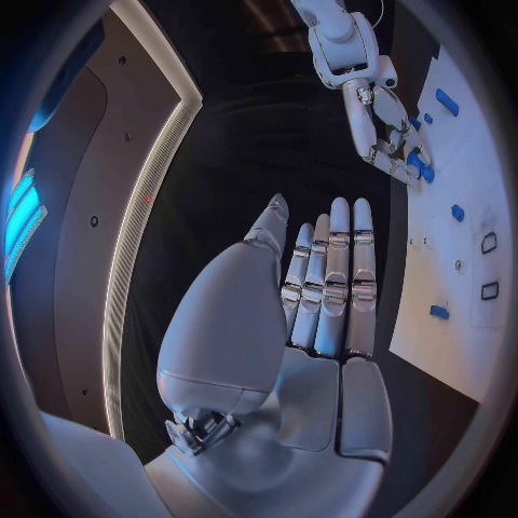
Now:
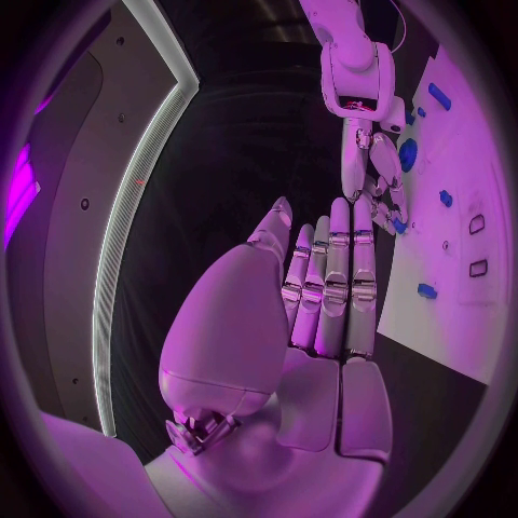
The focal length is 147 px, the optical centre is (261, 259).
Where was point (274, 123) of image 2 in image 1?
[278, 135]
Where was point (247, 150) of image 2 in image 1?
[253, 164]
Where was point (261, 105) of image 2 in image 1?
[265, 117]
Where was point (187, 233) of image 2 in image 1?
[196, 249]
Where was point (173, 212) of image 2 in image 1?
[181, 228]
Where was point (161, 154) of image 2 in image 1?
[168, 171]
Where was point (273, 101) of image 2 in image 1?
[276, 113]
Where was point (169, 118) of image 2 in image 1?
[175, 134]
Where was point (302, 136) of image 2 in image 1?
[307, 146]
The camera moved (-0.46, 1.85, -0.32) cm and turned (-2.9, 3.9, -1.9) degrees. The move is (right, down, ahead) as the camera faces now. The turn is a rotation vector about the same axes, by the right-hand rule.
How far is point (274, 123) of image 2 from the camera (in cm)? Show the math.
Same point in image 1: (278, 135)
Lens distortion: too large to triangulate
Depth by eye ~ 65.3 cm
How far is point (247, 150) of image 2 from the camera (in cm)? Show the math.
Same point in image 1: (253, 164)
Lens distortion: too large to triangulate
Depth by eye ~ 66.8 cm
